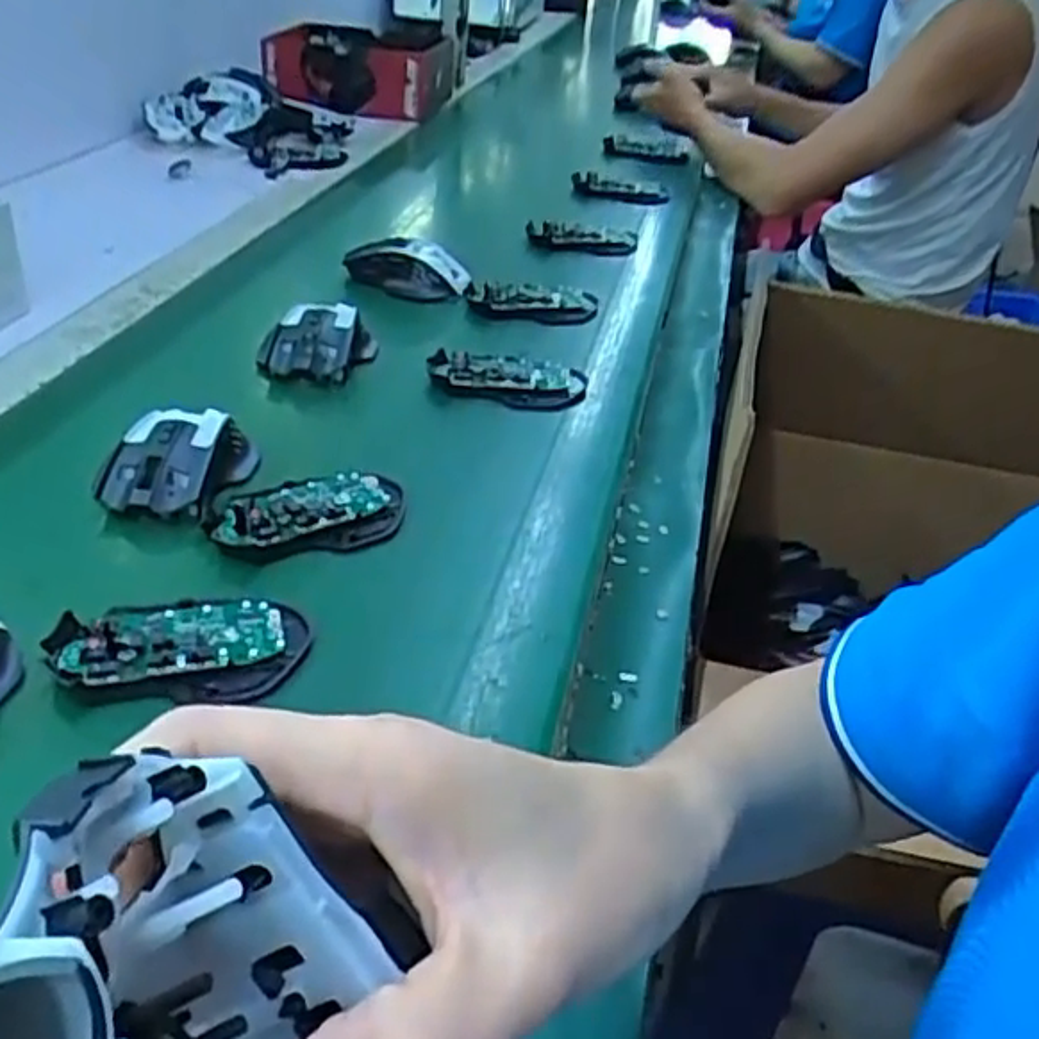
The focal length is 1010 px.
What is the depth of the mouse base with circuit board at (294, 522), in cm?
58.2
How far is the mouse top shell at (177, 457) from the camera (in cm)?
59.9
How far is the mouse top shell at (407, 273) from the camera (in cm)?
88.9
